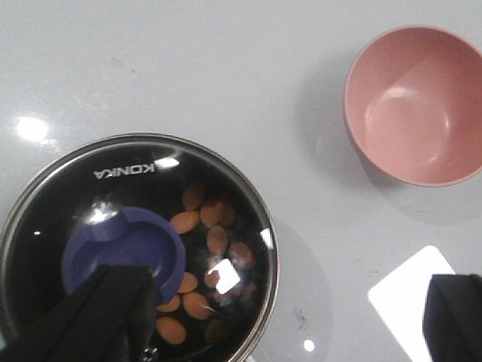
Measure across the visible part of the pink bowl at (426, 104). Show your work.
True size: about 13.3 cm
Opposite edges: (424, 27), (424, 185)
Apparent size = 185 - 27 = 158 px
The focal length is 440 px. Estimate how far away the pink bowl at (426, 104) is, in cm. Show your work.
Depth = focal length * true size / apparent size = 440 * 13.3 / 158 = 37.0 cm
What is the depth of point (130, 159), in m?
0.29
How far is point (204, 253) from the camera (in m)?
0.32
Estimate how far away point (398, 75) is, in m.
0.41
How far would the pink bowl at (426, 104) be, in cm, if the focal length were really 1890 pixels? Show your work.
Depth = focal length * true size / apparent size = 1890 * 13.3 / 158 = 159.1 cm
